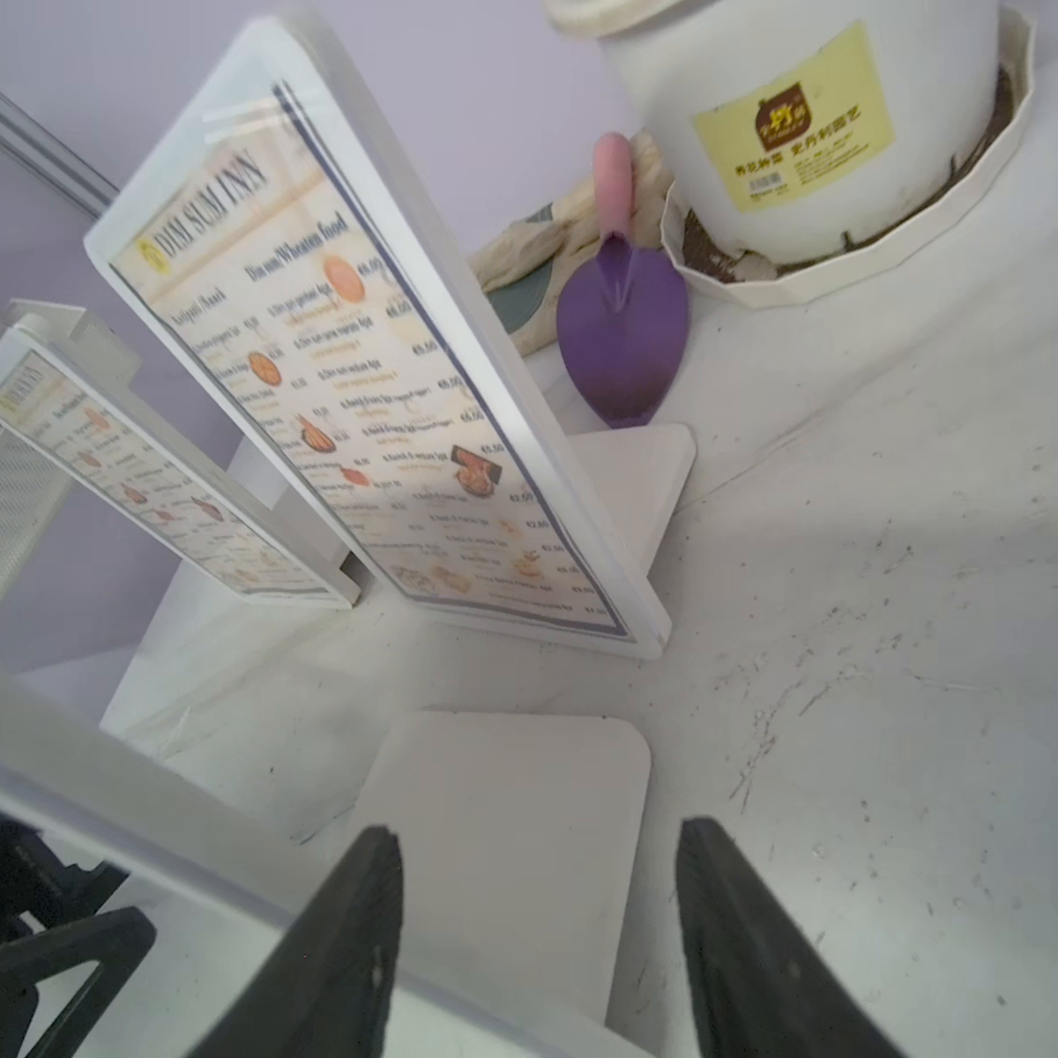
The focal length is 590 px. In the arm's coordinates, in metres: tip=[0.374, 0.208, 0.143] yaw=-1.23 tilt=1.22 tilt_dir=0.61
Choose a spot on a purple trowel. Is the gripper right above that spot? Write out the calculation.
Purple trowel: at (622, 314)
Spot straight below the gripper: (792, 931)
Error right in the image ≈ -0.010 m
Error up in the image ≈ 0.254 m
Image right, in the arm's axes = (cos(yaw), sin(yaw)) = (cos(-1.23), sin(-1.23)) = (0.334, -0.942)
Image up, in the arm's axes = (-sin(yaw), cos(yaw)) = (0.942, 0.334)
Move = error right × image right + error up × image up = -0.010 × (0.334, -0.942) + 0.254 × (0.942, 0.334) = (0.236, 0.094) m
Goal = tip + move = (0.374, 0.208) + (0.236, 0.094) = (0.610, 0.302) m
Distance to move = √(0.236² + 0.094²) = 0.254 m
Lined up (within 0.02 m)? 0.254 ≥ 0.02, so no
